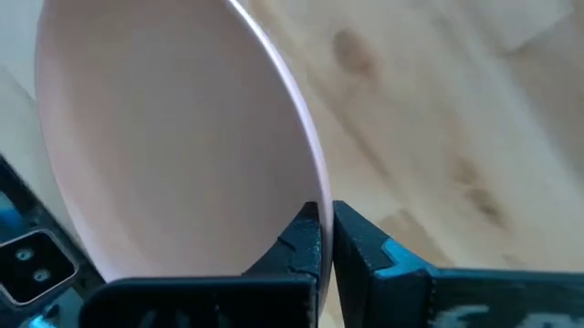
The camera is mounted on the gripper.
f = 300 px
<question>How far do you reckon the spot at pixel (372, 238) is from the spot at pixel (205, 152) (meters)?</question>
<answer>0.097 metres</answer>
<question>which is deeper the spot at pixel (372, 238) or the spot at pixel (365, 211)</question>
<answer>the spot at pixel (365, 211)</answer>
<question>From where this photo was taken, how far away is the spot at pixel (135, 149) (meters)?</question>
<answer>0.162 metres</answer>
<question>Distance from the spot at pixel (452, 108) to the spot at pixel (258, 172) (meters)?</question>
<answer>0.130 metres</answer>
